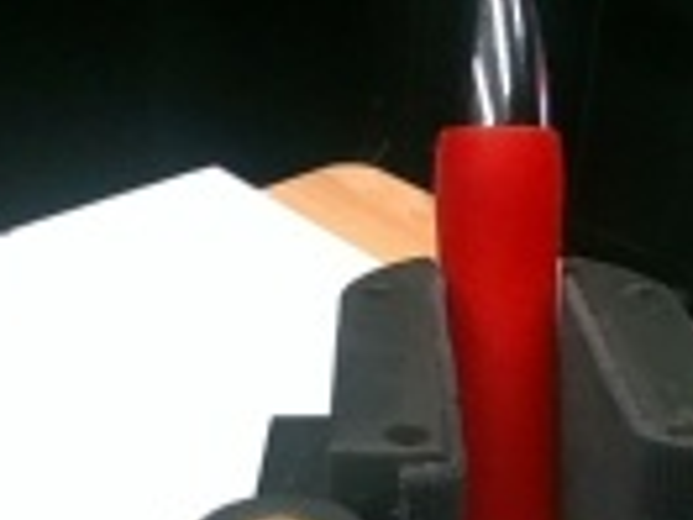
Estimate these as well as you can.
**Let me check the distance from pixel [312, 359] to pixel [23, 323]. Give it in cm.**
12.6

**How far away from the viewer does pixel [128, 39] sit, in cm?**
118.6

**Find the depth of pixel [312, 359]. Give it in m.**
0.474

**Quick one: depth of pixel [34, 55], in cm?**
109.3

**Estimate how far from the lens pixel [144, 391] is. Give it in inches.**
17.8

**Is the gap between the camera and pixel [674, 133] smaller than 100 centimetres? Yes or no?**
no

